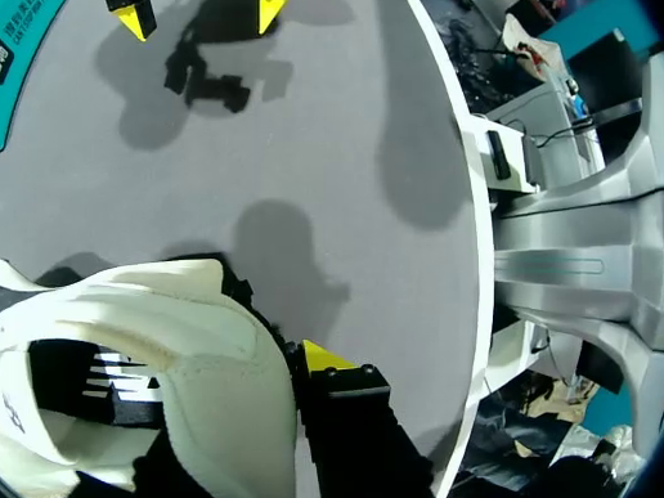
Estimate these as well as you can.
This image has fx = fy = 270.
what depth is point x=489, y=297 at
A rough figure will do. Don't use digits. thirty-four centimetres
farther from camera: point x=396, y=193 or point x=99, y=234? point x=396, y=193
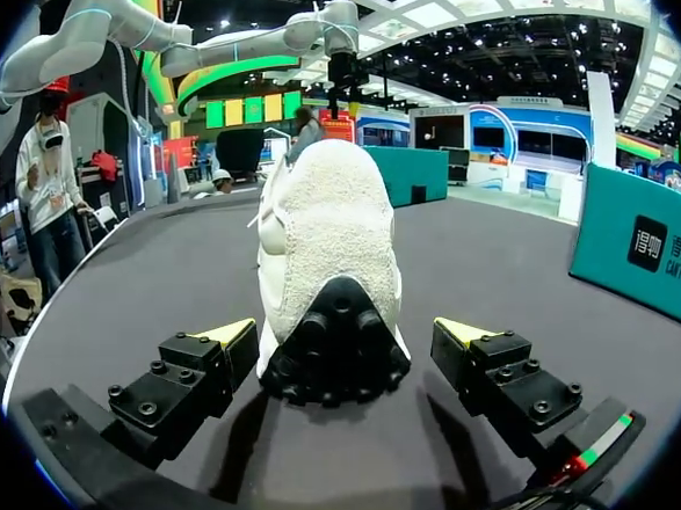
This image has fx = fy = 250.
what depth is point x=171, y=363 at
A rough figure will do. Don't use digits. seven centimetres
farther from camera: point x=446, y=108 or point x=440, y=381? point x=446, y=108
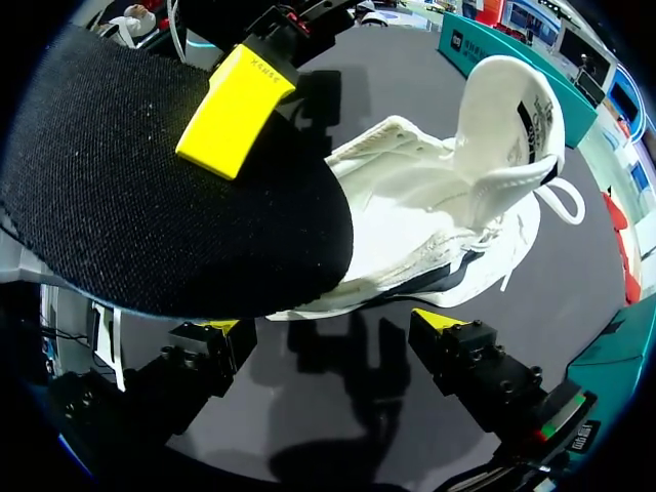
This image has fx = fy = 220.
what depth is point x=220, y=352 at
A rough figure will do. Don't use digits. seven centimetres
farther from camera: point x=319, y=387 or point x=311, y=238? point x=319, y=387
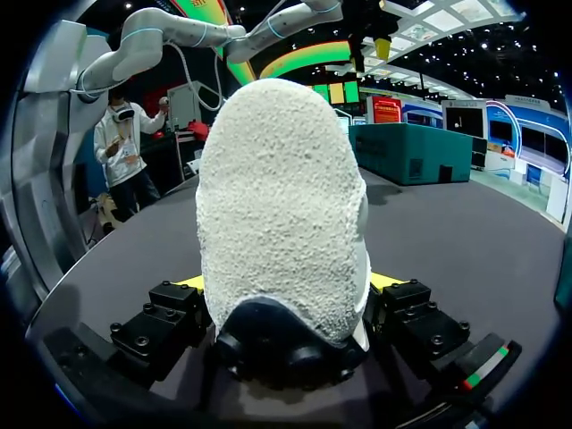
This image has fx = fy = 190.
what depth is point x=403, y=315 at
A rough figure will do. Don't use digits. six centimetres
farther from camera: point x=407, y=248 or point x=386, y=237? point x=386, y=237
